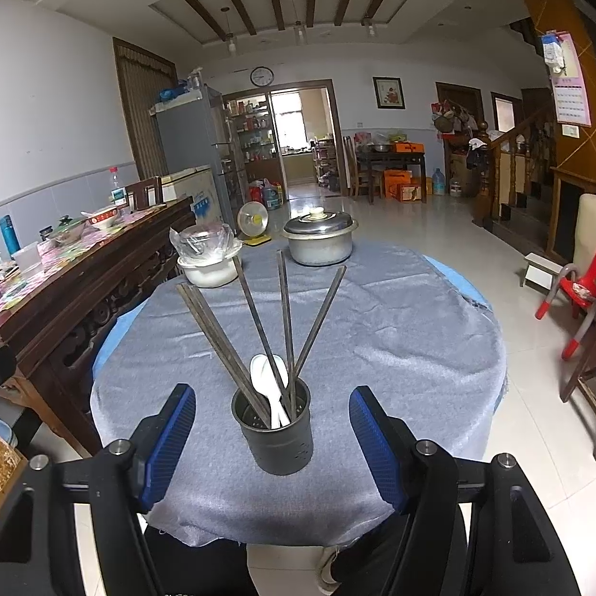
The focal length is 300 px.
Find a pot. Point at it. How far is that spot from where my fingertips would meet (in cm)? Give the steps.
Where the fingertips would meet: pixel (272, 391), depth ≈ 12.9 cm
Pot: pixel (319, 237), depth ≈ 72.4 cm
Ahead = object depth − fingertip depth = 72.4 − 12.9 = 59.5 cm
Right of the fingertips ≈ 12.3 cm
Down from the fingertips ≈ -22.1 cm
Straight-line distance = √(ahead² + right² + down²) = √(59.5² + 12.3² + (-22.1)²) = 64.7 cm
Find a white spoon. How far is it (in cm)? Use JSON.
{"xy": [263, 378], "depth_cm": 30.7}
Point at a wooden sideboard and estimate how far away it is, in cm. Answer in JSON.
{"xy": [55, 333], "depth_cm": 48.1}
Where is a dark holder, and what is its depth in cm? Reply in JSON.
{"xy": [284, 449], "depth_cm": 27.8}
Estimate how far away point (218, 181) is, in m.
2.901
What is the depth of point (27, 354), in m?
0.403
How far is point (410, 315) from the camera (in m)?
0.528
